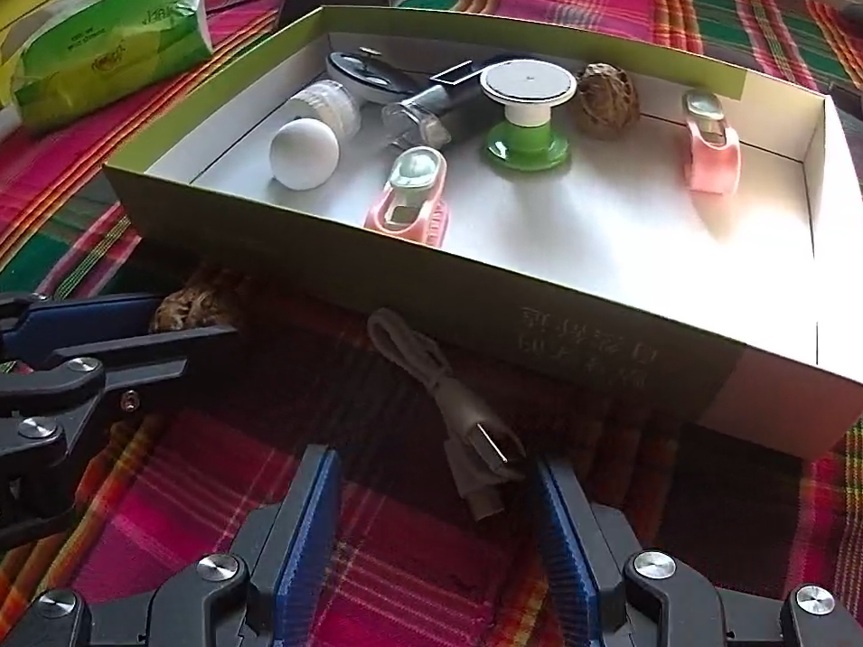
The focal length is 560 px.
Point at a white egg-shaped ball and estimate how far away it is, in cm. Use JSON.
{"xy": [304, 148], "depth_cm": 18.6}
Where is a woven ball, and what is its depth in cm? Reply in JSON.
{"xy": [605, 107], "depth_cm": 19.1}
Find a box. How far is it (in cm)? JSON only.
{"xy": [726, 312], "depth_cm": 15.2}
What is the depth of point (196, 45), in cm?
28.8
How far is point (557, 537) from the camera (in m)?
0.093
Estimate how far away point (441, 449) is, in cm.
13.4
